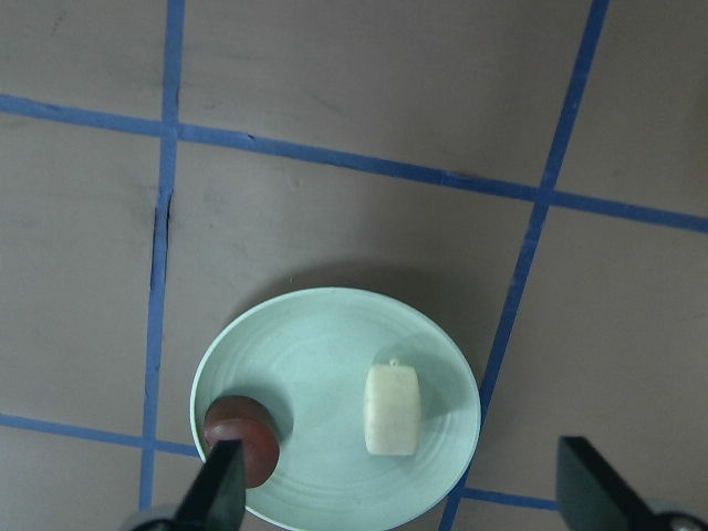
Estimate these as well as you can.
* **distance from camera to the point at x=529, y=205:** 0.329 metres.
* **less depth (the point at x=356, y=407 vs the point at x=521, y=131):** The point at x=521, y=131.
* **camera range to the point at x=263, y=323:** 0.349 metres.
